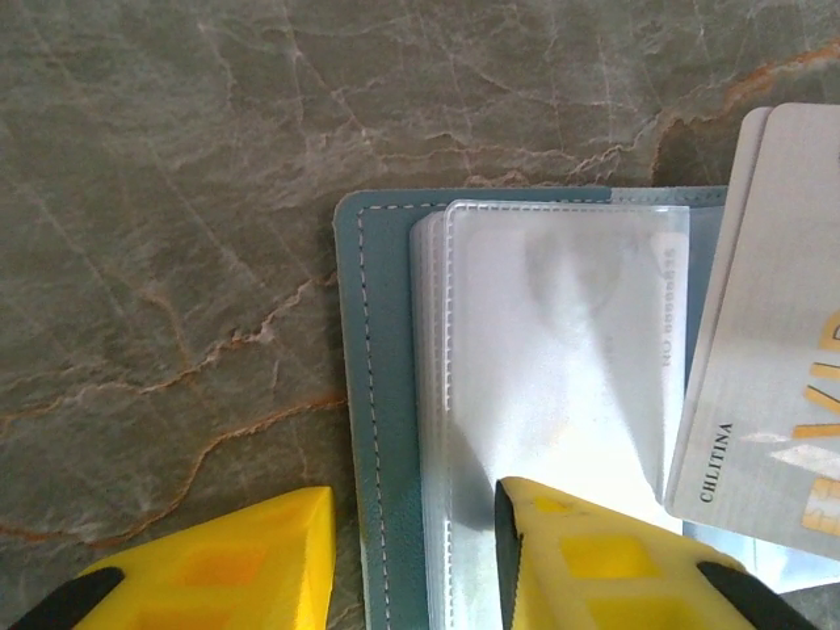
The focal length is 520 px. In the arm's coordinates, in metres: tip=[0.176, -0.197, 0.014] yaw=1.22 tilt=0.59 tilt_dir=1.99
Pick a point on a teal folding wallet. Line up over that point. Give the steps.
Teal folding wallet: at (374, 219)
Where the gripper would land: (420, 507)
Offset right in the picture ≈ -0.007 m
Offset up in the picture ≈ 0.051 m
Picture right, in the arm's axes = (cos(yaw), sin(yaw)) = (cos(1.22), sin(1.22)) = (0.344, 0.939)
Picture up, in the arm's axes = (-sin(yaw), cos(yaw)) = (-0.939, 0.344)
Move = offset right · picture right + offset up · picture up = -0.007 · (0.344, 0.939) + 0.051 · (-0.939, 0.344) = (-0.050, 0.011) m
New position = tip + move = (0.176, -0.197) + (-0.050, 0.011) = (0.126, -0.186) m
Length of the move = √((-0.050)² + 0.011²) = 0.051 m
Lined up before moving (within 0.02 m)? 0.051 ≥ 0.02, so no
